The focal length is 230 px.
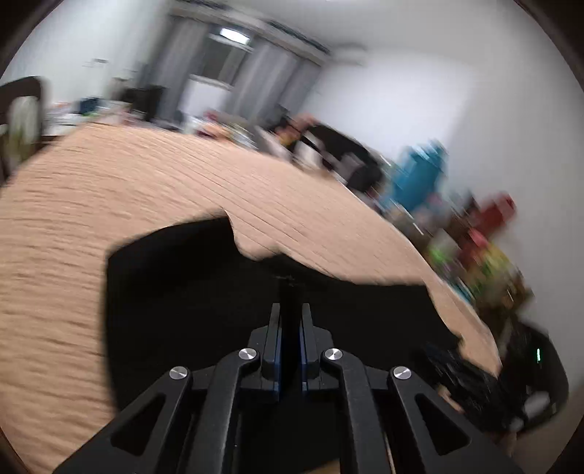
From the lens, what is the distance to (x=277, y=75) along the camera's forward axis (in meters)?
3.25

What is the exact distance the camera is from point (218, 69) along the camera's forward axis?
9.356ft

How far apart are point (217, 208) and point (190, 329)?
20.0cm

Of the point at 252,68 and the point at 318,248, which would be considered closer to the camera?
the point at 318,248

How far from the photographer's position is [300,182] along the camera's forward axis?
58.3 centimetres

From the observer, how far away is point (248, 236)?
29.6 centimetres

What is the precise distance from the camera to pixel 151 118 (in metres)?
2.65

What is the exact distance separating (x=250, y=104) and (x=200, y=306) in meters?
4.37

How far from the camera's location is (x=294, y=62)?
3.13 m

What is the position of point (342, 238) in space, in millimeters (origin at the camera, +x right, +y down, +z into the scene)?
(102, -23, 421)

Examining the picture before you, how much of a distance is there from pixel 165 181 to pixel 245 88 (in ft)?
13.60

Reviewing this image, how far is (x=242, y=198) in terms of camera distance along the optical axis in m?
0.37

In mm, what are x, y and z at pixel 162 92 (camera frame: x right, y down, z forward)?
(-1997, -2513, 2481)

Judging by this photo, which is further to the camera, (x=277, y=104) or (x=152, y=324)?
(x=277, y=104)

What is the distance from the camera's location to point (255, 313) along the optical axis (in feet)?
0.64

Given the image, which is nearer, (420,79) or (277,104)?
(420,79)

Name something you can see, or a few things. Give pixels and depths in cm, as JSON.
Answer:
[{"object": "pants", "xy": [182, 298], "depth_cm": 17.8}]

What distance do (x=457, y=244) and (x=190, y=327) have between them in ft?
2.90
